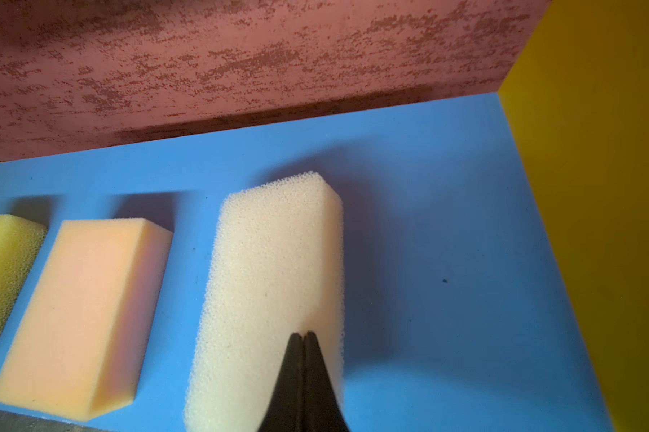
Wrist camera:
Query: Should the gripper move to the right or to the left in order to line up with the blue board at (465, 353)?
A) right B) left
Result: A)
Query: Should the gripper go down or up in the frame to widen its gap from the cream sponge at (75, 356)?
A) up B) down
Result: A)
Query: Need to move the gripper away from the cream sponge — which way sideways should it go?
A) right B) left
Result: A)
